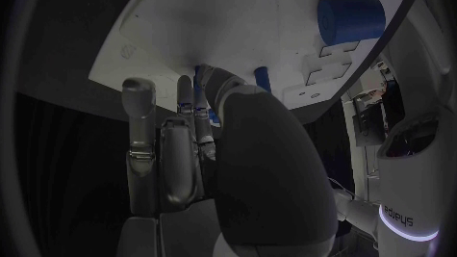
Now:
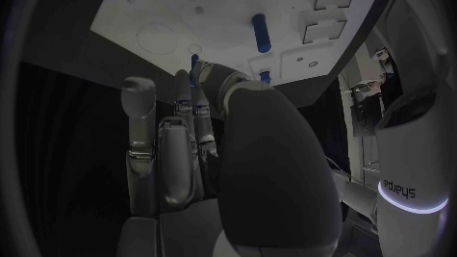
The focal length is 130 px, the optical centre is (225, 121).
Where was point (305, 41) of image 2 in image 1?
[308, 83]
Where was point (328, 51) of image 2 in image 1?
[331, 84]
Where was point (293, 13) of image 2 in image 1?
[297, 58]
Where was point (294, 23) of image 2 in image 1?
[297, 66]
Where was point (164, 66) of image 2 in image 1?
[165, 106]
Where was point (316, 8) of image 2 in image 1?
[321, 55]
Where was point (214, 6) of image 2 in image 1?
[213, 63]
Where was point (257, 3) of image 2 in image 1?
[259, 57]
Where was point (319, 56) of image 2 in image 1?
[322, 88]
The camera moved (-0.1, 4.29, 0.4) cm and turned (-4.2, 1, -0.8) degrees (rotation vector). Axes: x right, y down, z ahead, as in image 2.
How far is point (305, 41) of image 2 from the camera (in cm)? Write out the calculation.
Same point in image 1: (308, 83)
Lens distortion: too large to triangulate
Depth ≈ 16.5 cm
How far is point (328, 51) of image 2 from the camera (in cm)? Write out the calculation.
Same point in image 1: (331, 84)
Lens distortion: too large to triangulate
Depth ≈ 20.5 cm
